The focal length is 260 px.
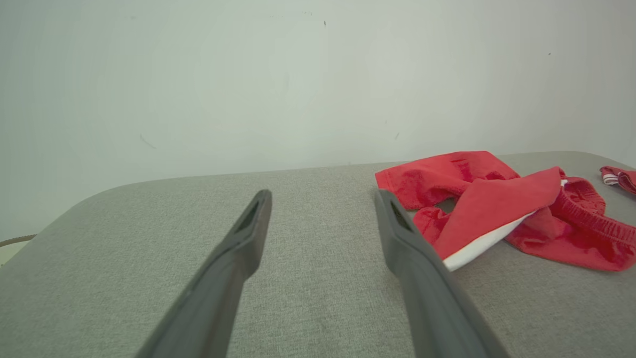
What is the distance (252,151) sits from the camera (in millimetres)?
586

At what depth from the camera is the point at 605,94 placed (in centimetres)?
64.6

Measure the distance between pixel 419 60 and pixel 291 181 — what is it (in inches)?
15.64

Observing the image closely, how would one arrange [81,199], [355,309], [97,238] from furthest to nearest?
[81,199], [97,238], [355,309]

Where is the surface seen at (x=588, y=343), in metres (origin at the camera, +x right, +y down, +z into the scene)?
(0.196, 0.120, 0.179)

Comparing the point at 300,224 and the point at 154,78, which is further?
the point at 154,78

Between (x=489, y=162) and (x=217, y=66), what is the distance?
493 mm

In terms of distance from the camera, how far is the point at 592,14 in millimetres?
554

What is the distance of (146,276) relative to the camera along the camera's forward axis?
0.24m

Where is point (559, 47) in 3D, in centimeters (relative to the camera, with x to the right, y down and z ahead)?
(57.0, -31.1, 57.8)

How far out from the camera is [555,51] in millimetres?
581

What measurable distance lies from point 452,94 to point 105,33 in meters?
0.72

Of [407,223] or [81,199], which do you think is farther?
[81,199]

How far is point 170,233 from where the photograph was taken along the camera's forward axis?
295mm

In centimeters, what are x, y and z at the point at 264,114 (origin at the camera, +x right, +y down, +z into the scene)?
(-11.6, -13.9, 55.6)

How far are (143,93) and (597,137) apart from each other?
1.16 meters

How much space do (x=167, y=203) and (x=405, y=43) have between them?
53.3cm

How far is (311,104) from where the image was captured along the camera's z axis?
56.0 cm

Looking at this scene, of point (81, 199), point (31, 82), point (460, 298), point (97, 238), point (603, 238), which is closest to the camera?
point (460, 298)

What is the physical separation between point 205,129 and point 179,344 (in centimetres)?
55.9

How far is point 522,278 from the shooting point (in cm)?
22.9

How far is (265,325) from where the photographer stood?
0.20m
